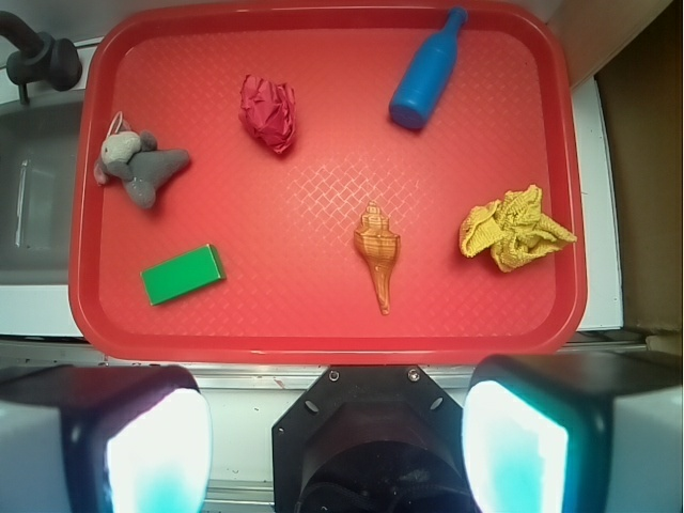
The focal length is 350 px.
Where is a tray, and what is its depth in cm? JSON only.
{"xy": [320, 331], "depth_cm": 27.4}
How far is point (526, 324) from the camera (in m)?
0.27
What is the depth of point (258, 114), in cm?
24.5
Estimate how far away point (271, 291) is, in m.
0.28
